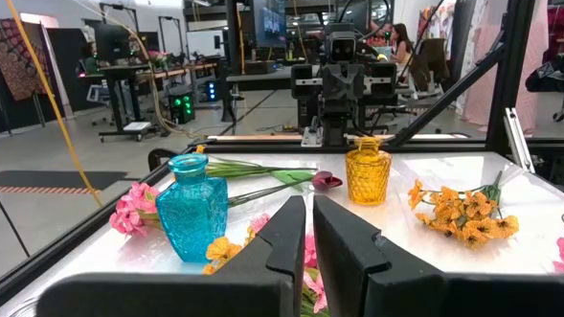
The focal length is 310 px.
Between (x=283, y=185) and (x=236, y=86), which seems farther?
(x=236, y=86)

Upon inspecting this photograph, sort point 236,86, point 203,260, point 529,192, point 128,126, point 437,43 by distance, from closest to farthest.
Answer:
1. point 203,260
2. point 529,192
3. point 236,86
4. point 437,43
5. point 128,126

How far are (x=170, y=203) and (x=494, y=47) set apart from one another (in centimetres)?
71.1

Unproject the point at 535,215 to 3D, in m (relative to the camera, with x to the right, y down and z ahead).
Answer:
(0.368, 0.082, 0.447)

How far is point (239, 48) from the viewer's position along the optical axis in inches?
54.23

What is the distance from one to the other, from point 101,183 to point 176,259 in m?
2.99

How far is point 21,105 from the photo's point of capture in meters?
5.03

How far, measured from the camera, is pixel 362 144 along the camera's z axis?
497mm

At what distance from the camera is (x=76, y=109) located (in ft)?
17.92

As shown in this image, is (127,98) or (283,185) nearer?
(283,185)

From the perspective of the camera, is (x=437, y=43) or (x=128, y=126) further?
(x=128, y=126)

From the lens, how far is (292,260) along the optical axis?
0.210ft

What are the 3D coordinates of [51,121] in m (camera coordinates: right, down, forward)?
(-4.172, -0.677, 5.540)

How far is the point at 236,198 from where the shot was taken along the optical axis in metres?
0.52

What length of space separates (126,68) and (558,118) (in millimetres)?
5918

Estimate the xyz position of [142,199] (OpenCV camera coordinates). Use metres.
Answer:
(-0.192, 0.057, 0.424)

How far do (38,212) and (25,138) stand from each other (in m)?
3.16

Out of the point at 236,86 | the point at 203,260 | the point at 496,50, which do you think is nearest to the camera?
the point at 203,260

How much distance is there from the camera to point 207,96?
5.95 m

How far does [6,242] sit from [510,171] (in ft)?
9.29

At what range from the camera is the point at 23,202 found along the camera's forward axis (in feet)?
8.61

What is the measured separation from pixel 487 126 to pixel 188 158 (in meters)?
0.68

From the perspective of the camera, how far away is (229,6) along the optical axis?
1.32 m
